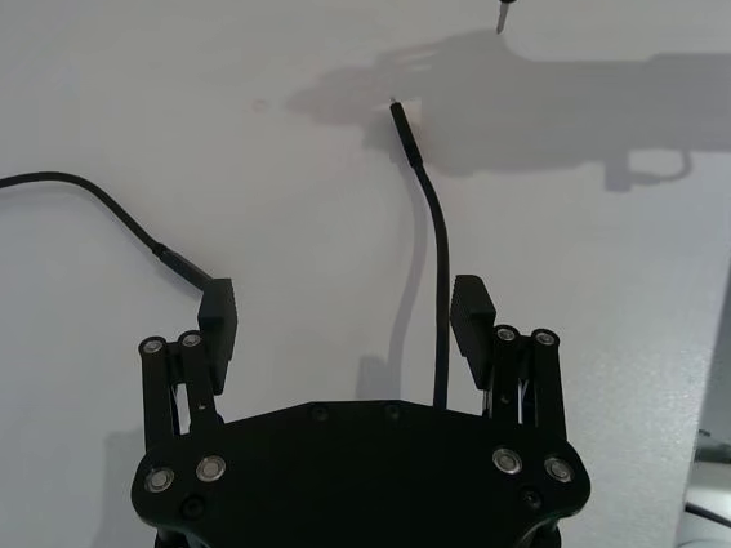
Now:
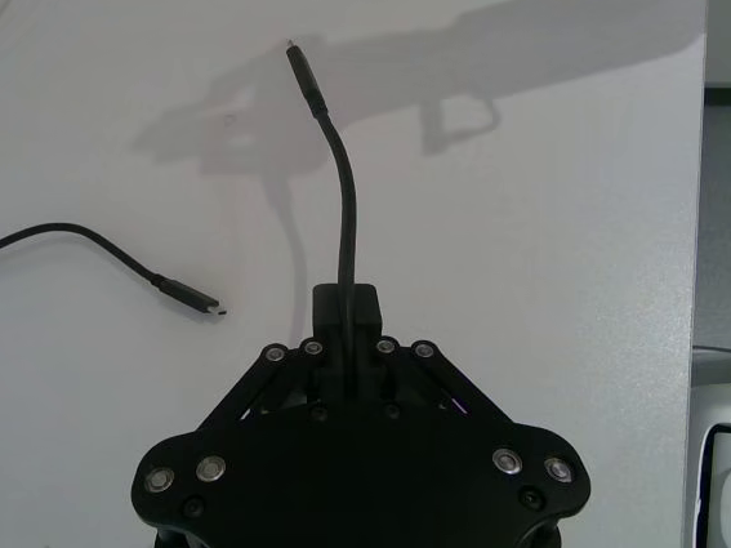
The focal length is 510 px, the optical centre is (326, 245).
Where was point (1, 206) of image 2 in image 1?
[6, 145]
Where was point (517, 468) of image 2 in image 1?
on the gripper
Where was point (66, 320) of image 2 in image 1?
[55, 274]
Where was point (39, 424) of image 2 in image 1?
[8, 378]
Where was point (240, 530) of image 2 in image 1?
on the gripper
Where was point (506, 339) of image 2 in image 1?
hidden
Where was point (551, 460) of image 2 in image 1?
on the gripper
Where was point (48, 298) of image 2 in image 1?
[39, 248]
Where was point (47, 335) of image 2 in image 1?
[32, 287]
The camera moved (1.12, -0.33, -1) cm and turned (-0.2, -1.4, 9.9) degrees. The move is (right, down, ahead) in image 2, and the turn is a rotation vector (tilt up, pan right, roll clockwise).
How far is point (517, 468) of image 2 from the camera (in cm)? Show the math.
Match in image 1: it moves with the camera, so can't triangulate
Depth by eye ≈ 9.9 cm
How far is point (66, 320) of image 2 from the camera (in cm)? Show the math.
Match in image 1: (55, 274)
Lens distortion: small
Corrected for the turn = (55, 274) rotated by (0.2, 1.4, -9.9) degrees = (80, 316)
Parallax in x = 80 - 66 = 14 px
Pixels from centre = 80 - 326 = -246 px
Depth = (focal length * move right - pixels from centre * move ahead) / parallax = (510 * 1.12 - (-246) * (-1)) / 14 = (571.2 - 246) / 14 = 325.2 / 14 = 23.2 cm
